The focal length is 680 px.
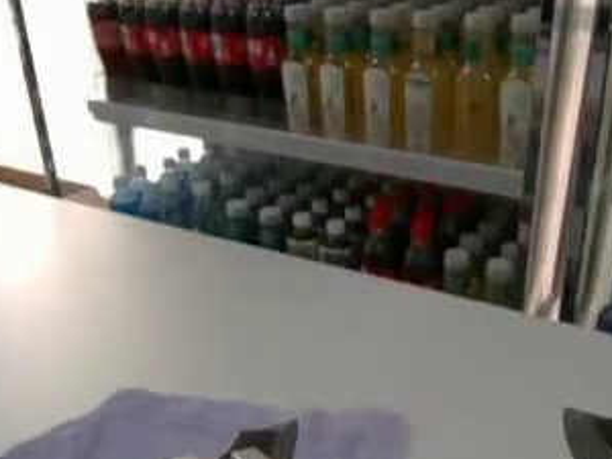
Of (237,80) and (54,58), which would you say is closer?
(237,80)

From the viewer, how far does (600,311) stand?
90.1 cm

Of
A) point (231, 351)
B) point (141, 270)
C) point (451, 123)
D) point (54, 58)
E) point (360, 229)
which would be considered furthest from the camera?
point (54, 58)

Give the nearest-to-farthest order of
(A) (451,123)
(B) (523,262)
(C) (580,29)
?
(C) (580,29) < (B) (523,262) < (A) (451,123)

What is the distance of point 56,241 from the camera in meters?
0.57

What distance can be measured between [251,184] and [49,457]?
1048 millimetres

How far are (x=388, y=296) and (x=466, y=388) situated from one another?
4.39 inches

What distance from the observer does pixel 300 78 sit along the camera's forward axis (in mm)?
1092

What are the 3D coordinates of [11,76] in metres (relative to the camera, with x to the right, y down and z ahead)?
(-1.033, -0.537, 2.666)

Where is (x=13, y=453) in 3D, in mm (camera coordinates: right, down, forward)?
(-135, 106, 334)

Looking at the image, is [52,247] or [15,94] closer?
[52,247]

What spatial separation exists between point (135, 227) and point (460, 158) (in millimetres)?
535

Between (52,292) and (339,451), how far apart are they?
26.0 cm

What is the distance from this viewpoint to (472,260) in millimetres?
1025

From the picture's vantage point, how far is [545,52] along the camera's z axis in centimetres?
73.9

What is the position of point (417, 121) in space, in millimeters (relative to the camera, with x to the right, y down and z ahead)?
(165, -157, 992)

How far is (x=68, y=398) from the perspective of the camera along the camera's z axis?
1.223 feet

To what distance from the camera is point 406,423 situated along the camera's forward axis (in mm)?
330

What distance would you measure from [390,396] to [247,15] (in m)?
0.88

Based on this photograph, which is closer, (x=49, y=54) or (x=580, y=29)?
(x=580, y=29)

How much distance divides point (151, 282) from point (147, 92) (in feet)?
2.93

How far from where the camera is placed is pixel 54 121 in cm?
261.1

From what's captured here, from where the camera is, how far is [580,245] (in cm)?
85.0
